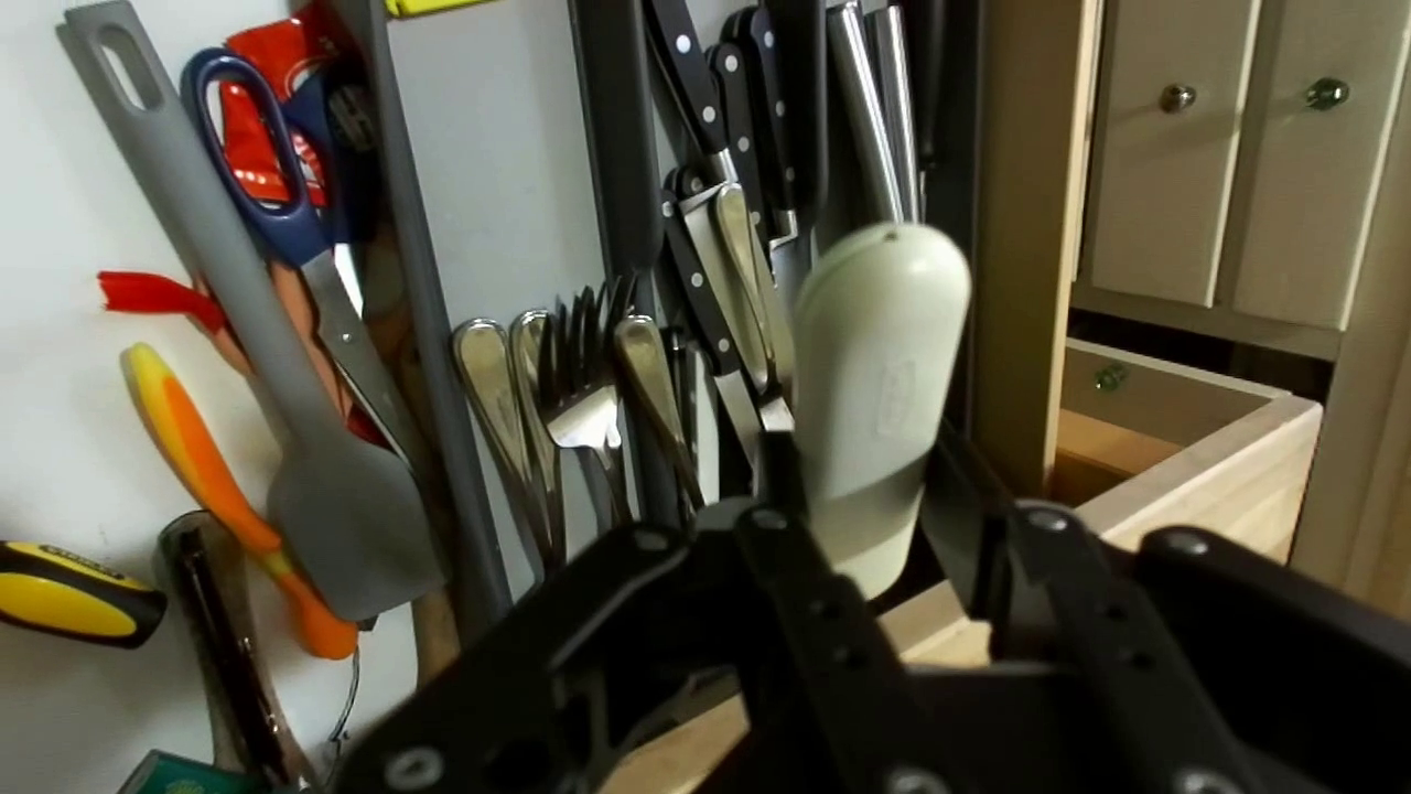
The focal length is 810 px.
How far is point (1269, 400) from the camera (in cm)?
54.2
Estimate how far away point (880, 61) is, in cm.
44.0
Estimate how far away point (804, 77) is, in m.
0.411
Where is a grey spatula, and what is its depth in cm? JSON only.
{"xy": [345, 503], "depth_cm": 35.6}
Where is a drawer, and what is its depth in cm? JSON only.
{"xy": [1173, 42], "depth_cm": 83.8}
